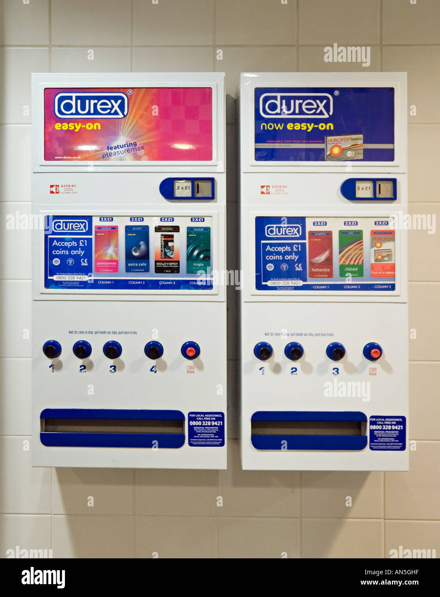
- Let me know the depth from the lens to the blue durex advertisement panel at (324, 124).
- 92.6 cm.
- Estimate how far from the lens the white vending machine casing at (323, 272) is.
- 92.8 cm.
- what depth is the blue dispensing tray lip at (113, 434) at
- 92.9 cm.
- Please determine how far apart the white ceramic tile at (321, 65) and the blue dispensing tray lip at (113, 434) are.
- 80.2 cm.
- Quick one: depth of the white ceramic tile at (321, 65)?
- 106.4 cm.
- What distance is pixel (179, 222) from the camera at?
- 93.2 cm.
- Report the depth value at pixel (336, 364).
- 92.3 cm.
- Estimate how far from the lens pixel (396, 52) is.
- 106.3 cm.
